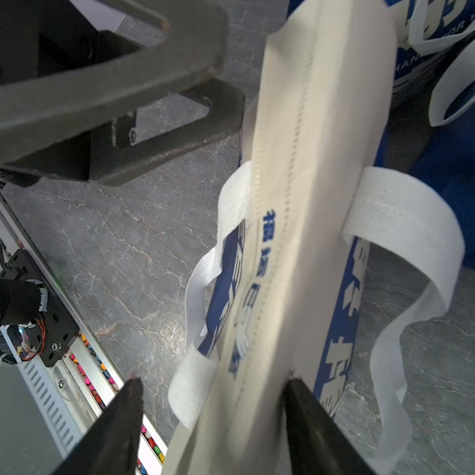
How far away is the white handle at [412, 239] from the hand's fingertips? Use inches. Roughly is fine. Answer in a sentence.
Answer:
Measured at the fingertips, my distance to the white handle at [412, 239] is 3 in.
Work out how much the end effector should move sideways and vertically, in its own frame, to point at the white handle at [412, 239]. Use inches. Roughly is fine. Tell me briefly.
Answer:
You'd move 3 in to the right and 2 in up.
